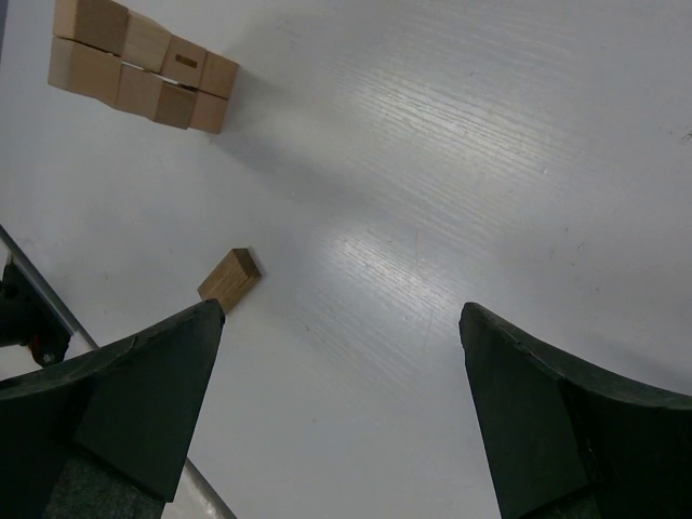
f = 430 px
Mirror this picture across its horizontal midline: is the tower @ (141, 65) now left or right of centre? Left
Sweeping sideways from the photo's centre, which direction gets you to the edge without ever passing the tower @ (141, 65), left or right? Right
